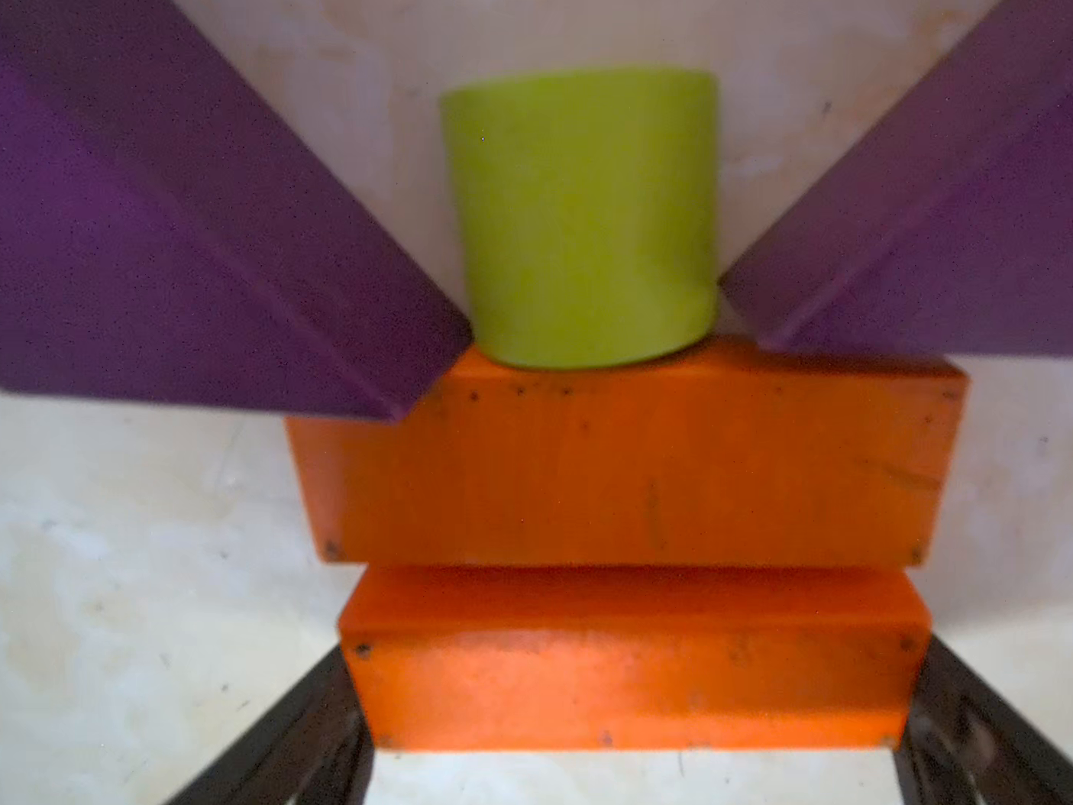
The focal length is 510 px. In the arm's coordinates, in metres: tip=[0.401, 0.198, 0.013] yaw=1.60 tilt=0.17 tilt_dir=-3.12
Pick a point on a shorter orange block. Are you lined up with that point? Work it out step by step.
Shorter orange block: pixel (634, 674)
Going straight down, the gripper lands at: (617, 659)
Gap right in the image ≈ 0.002 m
Gap up in the image ≈ 0.011 m (measured parallel to the ground, though from here the point appears below the landing spot)
Image right, in the arm's axes = (cos(yaw), sin(yaw)) = (cos(1.60), sin(1.60)) = (-0.029, 1.000)
Image up, in the arm's axes = (-sin(yaw), cos(yaw)) = (-1.000, -0.029)
Move = gap right × image right + gap up × image up = 0.002 × (-0.029, 1.000) + 0.011 × (-1.000, -0.029) = (-0.011, 0.002) m
Target = tip + move = (0.401, 0.198) + (-0.011, 0.002) = (0.390, 0.200) m
Length of the move = √((-0.011)² + 0.002²) = 0.011 m
Lined up (within 0.02 m)? 0.011 < 0.02, so yes
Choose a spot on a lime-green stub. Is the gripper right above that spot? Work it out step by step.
Lime-green stub: pixel (582, 214)
Going straight down, the gripper lands at: (617, 659)
Gap right in the image ≈ -0.005 m
Gap up in the image ≈ 0.074 m
Image right, in the arm's axes = (cos(yaw), sin(yaw)) = (cos(1.60), sin(1.60)) = (-0.029, 1.000)
Image up, in the arm's axes = (-sin(yaw), cos(yaw)) = (-1.000, -0.029)
Move = gap right × image right + gap up × image up = -0.005 × (-0.029, 1.000) + 0.074 × (-1.000, -0.029) = (-0.074, -0.007) m
Target = tip + move = (0.401, 0.198) + (-0.074, -0.007) = (0.327, 0.191) m
Length of the move = √((-0.074)² + (-0.007)²) = 0.074 m
Lined up (within 0.02 m)? 0.074 ≥ 0.02, so no
